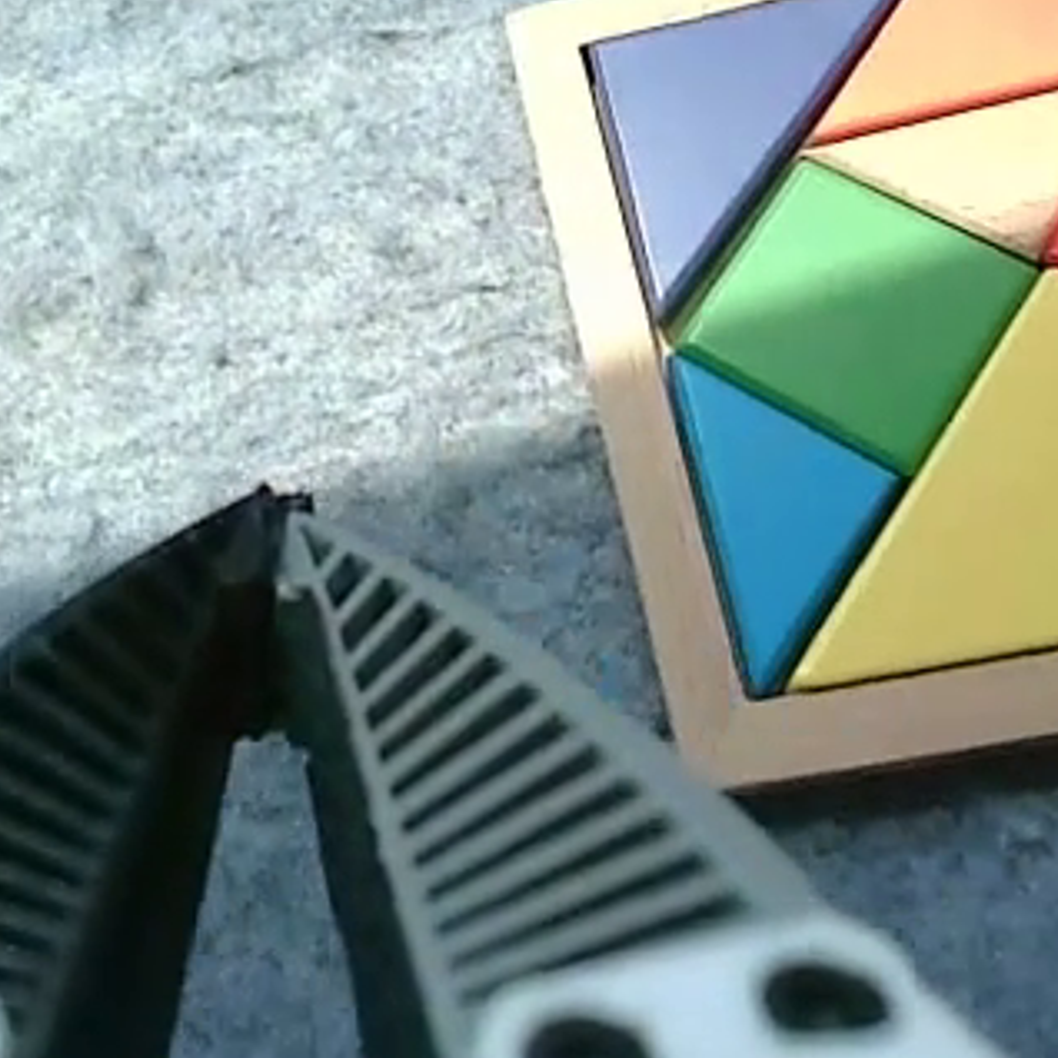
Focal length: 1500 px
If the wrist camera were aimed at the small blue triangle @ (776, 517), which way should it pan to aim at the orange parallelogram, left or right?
right

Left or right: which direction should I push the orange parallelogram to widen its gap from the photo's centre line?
right

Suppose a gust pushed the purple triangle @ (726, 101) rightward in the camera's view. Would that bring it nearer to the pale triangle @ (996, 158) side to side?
yes

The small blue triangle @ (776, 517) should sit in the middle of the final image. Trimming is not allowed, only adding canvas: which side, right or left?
right

